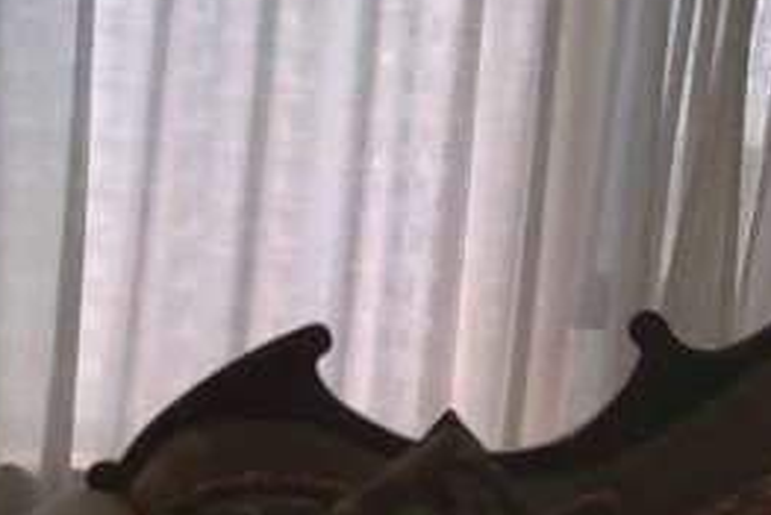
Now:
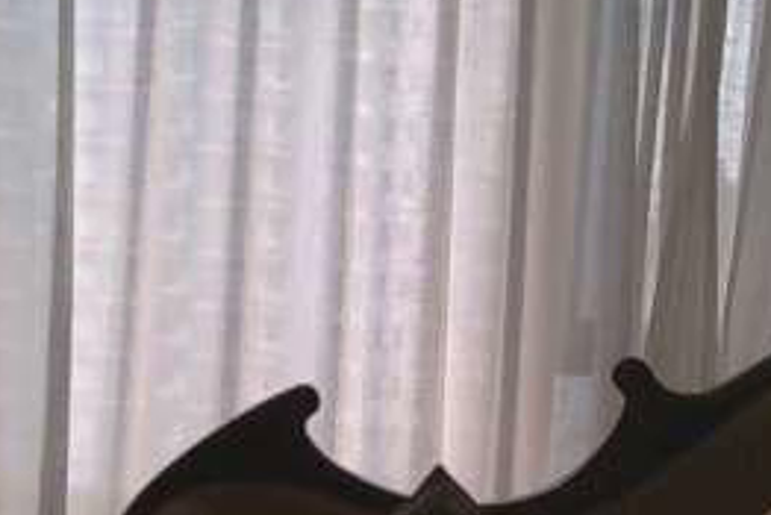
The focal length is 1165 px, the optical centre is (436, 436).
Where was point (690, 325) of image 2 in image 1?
[707, 281]
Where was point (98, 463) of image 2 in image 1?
[106, 398]
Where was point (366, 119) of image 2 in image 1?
[388, 66]
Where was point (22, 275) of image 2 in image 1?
[35, 202]
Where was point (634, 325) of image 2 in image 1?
[651, 279]
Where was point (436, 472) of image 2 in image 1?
[447, 417]
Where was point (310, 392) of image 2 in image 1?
[322, 332]
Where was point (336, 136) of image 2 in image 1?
[358, 74]
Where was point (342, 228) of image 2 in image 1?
[361, 168]
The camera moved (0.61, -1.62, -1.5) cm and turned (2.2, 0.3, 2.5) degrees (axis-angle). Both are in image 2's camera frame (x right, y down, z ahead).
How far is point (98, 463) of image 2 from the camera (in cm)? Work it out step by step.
Same point in image 1: (106, 398)
Lens distortion: small
Corrected for the turn = (106, 398) rotated by (-2.2, -0.3, -2.5) degrees = (99, 457)
Disparity in y = 457 − 463 = -6 px, too small to triangulate
Depth ≈ 252.1 cm
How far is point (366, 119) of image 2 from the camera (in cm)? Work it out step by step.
Same point in image 1: (388, 66)
Lens distortion: small
Corrected for the turn = (388, 66) rotated by (-2.2, -0.3, -2.5) degrees = (368, 117)
Disparity in x = 368 − 366 = 2 px, too small to triangulate
Depth ≈ 248.3 cm
